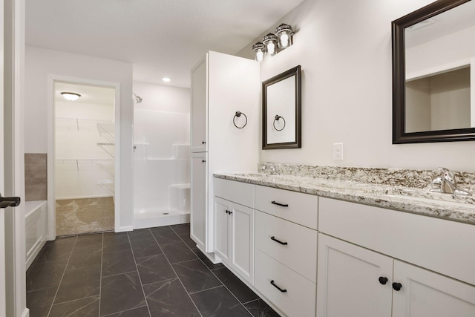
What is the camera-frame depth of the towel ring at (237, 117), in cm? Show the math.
Edge pixels: (240, 111), (240, 129)
Physical size across the view ~ 17.6 cm
Size in pixels = 129 - 111 = 18 px
Focal length ~ 240 px
Depth = focal length * physical size / size in pixels = 240 * 17.6 / 18 = 234.7 cm
